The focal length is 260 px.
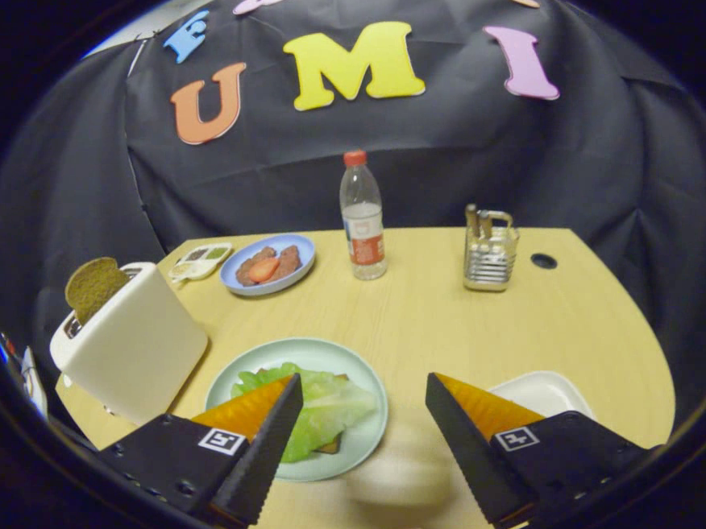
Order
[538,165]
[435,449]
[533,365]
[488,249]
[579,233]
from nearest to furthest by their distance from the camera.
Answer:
[435,449] → [533,365] → [488,249] → [538,165] → [579,233]

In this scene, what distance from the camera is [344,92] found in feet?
1.808

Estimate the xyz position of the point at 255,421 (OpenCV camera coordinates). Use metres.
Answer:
(-0.044, 0.078, 0.086)

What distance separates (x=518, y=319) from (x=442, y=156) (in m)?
0.509

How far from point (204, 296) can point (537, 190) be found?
915 millimetres

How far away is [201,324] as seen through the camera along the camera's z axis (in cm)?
39.9

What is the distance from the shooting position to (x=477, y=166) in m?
0.593

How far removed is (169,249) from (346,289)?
0.917m

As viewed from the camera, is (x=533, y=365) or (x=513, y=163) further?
(x=513, y=163)

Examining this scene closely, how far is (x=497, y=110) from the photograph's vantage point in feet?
1.564

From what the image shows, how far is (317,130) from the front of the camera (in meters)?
0.627

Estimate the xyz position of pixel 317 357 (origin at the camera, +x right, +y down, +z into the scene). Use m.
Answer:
(-0.045, 0.133, 0.306)

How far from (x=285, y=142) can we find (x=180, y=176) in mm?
441

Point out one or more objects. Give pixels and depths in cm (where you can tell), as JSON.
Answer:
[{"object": "white toaster", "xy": [134, 353]}, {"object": "water bottle", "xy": [363, 221]}, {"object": "pale green plate", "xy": [300, 353], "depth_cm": 31.2}, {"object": "wooden table", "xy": [440, 317], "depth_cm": 35.3}, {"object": "white tray", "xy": [543, 391], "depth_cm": 19.0}, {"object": "brown bread slice", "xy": [92, 287]}]

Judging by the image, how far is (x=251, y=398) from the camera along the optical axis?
0.349ft

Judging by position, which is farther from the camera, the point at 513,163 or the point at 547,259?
the point at 513,163

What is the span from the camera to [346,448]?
19.0 centimetres

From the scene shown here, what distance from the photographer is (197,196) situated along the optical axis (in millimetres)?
778
